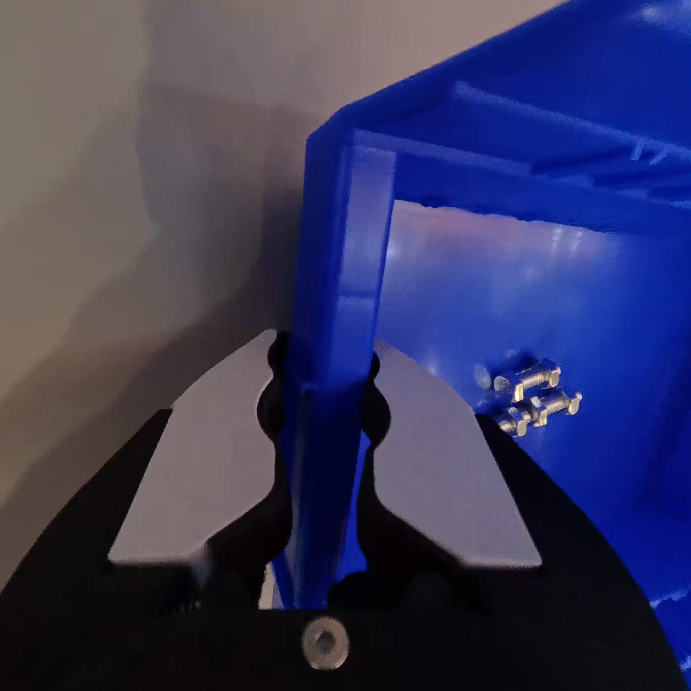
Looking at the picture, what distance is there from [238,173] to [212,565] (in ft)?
0.366

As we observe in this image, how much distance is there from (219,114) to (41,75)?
0.044m

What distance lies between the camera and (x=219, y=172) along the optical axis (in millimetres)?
124

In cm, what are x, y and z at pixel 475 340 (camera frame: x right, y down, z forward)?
(5.7, -0.2, 18.2)

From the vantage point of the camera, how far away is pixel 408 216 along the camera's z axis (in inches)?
5.83

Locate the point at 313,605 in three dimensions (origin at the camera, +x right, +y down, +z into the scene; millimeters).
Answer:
(-11, 84, 124)

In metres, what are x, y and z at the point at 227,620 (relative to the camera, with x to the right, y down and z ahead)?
(-0.016, 0.036, 0.050)

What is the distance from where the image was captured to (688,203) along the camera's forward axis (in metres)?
0.142

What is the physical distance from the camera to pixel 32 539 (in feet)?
0.426

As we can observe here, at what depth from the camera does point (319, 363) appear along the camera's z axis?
0.337 ft

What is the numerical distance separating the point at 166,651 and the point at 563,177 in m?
0.137

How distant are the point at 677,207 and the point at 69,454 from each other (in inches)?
8.89

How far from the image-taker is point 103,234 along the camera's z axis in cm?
11.6

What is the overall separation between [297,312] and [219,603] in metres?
0.076

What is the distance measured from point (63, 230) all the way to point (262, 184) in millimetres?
60

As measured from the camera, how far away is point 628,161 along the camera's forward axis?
10.1 cm

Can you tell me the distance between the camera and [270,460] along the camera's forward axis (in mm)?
79

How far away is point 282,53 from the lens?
12.2cm
